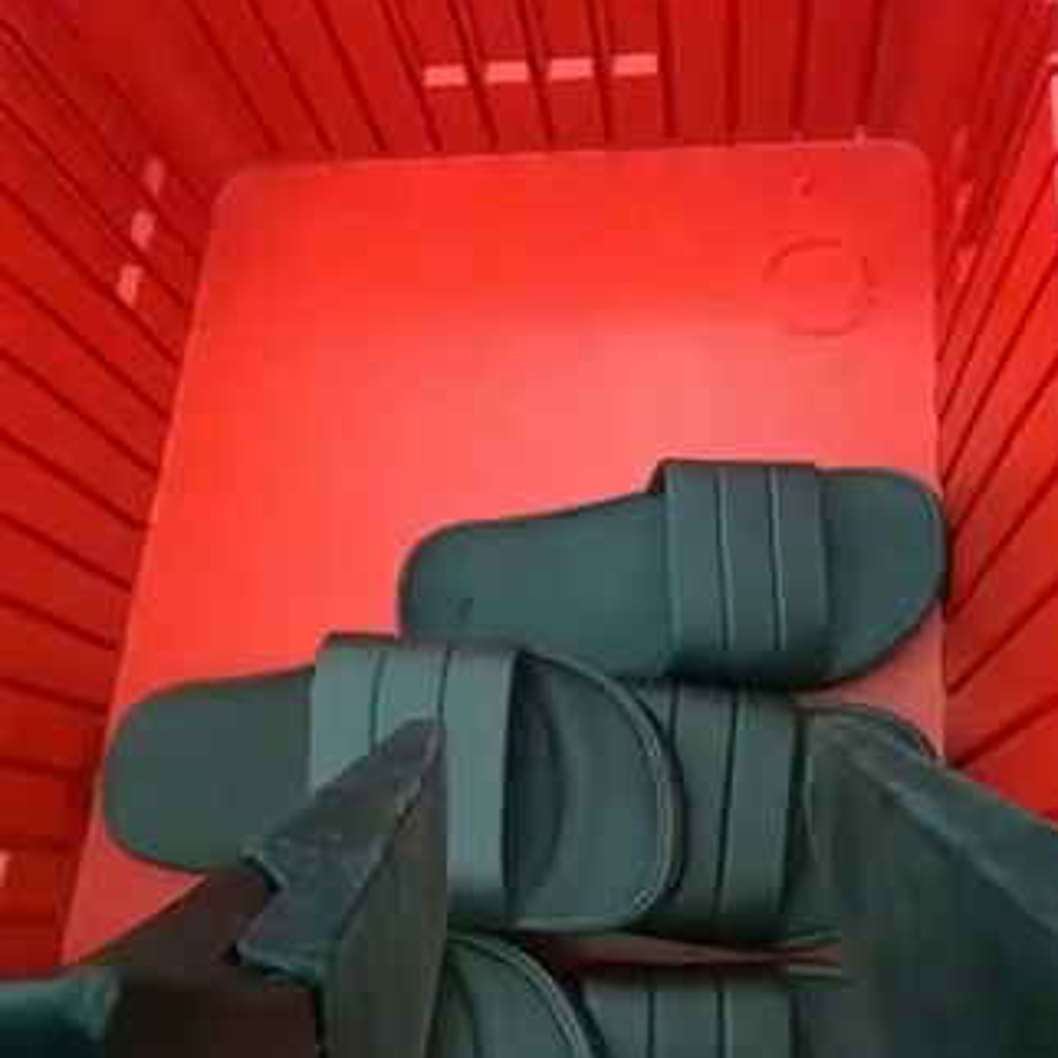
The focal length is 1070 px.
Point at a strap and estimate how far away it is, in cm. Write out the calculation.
Location: (740, 507)
Edges: (671, 577), (825, 566)
Span in the image = sqrt((825 - 671)**2 + (577 - 566)**2) = 154 px
Real span ~ 6.2 cm
Depth = focal length * real span / span in the image = 1070 * 6.2 / 154 = 43.1 cm
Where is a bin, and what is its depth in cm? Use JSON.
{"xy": [340, 251], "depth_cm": 58.0}
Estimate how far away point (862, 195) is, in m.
0.538
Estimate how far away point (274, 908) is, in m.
0.066
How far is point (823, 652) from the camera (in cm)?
43.3
